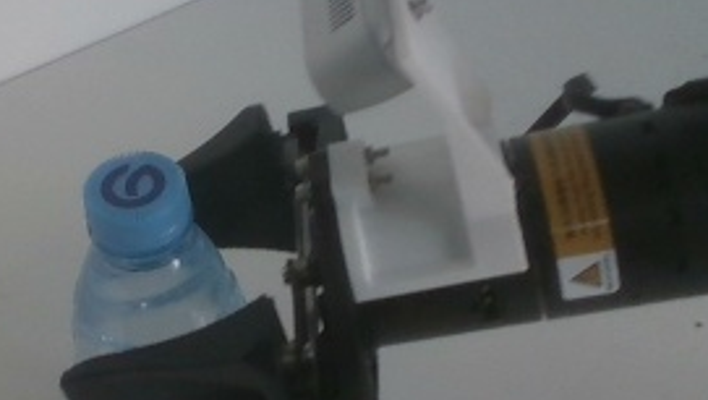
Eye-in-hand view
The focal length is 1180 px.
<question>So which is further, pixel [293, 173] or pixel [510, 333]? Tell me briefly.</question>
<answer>Pixel [510, 333], I'd say.</answer>
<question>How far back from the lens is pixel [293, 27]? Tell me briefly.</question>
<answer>I'd estimate 26.8 in.</answer>
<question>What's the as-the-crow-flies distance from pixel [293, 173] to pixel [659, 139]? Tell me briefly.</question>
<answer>About 4.2 in.</answer>
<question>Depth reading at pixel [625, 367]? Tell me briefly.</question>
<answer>I'd say 19.7 in.</answer>
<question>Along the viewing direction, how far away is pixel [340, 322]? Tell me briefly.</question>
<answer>It's roughly 12.5 in from the lens.</answer>
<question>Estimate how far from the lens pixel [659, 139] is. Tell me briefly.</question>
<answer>Maybe 12.8 in.</answer>
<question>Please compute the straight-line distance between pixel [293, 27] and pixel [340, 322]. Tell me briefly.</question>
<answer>About 15.2 in.</answer>
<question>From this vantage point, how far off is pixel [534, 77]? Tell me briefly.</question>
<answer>It's roughly 25.3 in from the lens.</answer>
